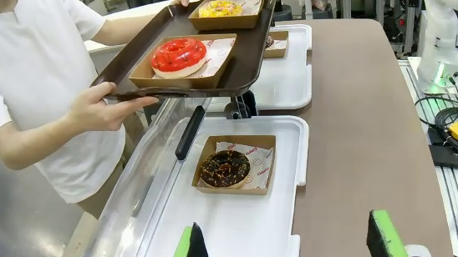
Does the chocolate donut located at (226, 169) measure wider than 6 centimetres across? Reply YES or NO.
YES.
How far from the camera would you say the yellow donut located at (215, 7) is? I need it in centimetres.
59.5
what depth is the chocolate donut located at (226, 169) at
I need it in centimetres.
55.3
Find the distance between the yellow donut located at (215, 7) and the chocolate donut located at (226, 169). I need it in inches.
13.3
